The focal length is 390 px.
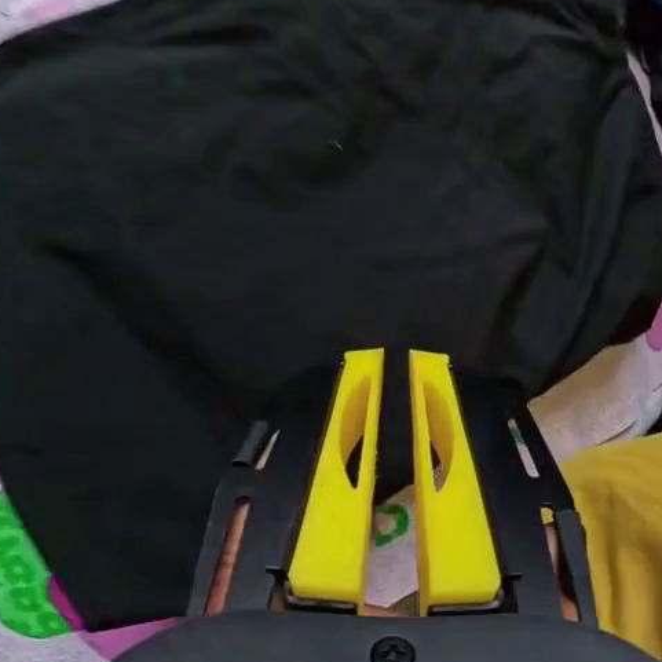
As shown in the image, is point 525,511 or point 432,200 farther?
point 432,200

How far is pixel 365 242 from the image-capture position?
0.238 m

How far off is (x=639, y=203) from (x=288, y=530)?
40.3 cm

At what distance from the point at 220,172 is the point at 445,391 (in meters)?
0.174

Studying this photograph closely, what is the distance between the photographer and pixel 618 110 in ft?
0.946

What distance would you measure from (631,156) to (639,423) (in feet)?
1.098

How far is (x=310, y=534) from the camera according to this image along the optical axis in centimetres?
6.7

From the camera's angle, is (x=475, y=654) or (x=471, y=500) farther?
(x=471, y=500)

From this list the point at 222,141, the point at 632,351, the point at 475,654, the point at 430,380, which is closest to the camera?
the point at 475,654

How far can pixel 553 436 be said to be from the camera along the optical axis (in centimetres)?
34.2

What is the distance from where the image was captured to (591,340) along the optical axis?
268 mm

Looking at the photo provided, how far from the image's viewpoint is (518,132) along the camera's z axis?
27.3cm

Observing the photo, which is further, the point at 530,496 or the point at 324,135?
the point at 324,135

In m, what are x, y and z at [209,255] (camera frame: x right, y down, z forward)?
(-0.067, -0.042, 0.208)

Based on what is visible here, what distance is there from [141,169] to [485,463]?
21.4cm

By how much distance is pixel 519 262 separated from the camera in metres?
0.262

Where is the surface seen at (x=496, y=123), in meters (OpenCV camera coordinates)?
(0.127, -0.170, 0.269)

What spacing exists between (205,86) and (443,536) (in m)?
0.244

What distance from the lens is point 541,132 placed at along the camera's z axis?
275 millimetres

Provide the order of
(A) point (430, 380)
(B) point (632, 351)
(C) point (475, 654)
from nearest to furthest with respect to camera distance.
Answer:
(C) point (475, 654) → (A) point (430, 380) → (B) point (632, 351)

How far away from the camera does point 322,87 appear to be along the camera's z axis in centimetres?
22.1

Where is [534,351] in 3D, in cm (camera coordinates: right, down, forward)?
(14.9, 1.3, 25.9)

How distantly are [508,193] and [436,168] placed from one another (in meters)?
0.063
